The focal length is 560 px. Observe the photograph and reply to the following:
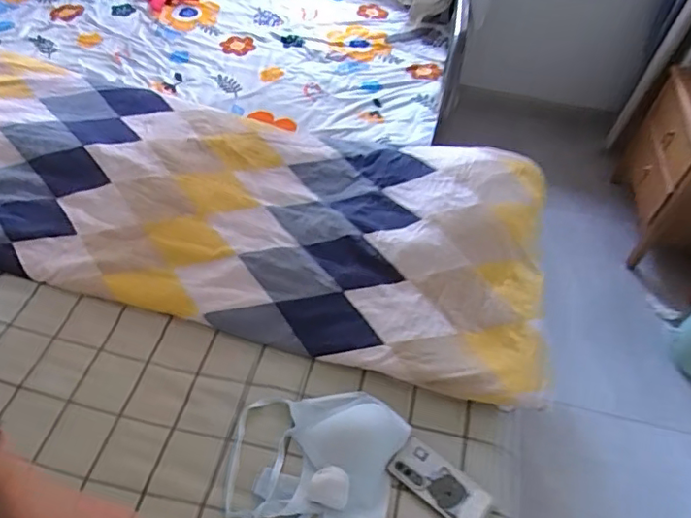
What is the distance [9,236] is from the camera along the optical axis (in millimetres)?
1131

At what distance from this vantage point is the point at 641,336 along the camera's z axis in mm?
1734

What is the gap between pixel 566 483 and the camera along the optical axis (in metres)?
1.50

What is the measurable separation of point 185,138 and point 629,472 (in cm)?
139.5

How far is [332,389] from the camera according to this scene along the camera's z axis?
0.99m

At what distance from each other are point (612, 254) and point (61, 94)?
172.7 centimetres

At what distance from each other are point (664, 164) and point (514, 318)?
1.09 meters

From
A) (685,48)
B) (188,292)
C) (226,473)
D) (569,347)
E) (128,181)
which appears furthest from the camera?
(685,48)

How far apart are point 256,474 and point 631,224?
158.8 centimetres

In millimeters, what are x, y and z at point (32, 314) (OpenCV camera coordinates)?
(-610, 109, 1066)

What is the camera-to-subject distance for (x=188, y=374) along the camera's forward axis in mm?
1012

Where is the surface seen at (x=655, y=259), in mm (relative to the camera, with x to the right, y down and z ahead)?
(979, 0, 1799)

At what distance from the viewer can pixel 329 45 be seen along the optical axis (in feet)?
5.71

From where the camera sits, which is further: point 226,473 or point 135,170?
point 135,170

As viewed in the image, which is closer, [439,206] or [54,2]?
[439,206]

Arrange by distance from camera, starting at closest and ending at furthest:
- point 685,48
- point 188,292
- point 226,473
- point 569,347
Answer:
point 226,473 → point 188,292 → point 569,347 → point 685,48

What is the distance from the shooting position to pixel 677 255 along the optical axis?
1755 mm

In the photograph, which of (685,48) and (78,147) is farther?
(685,48)

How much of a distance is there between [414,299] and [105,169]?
73.1 centimetres

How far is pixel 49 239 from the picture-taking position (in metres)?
1.12

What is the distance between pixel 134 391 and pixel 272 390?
0.25 m

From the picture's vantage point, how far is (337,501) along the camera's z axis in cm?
86.6

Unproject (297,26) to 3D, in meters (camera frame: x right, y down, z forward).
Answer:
(-0.161, -0.773, 1.820)
